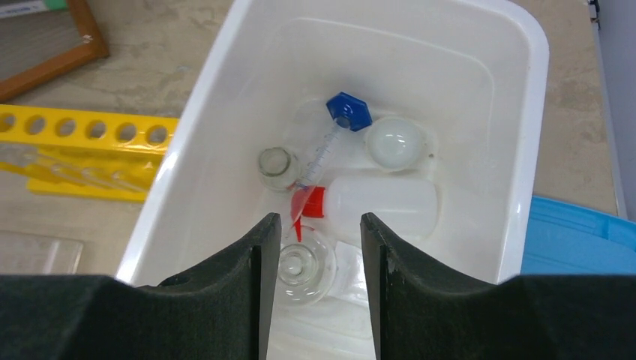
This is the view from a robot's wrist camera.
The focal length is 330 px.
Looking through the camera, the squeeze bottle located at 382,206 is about 338 mm away.
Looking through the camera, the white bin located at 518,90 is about 227 mm away.
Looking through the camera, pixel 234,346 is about 76 mm away.
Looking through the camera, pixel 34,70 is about 411 mm away.
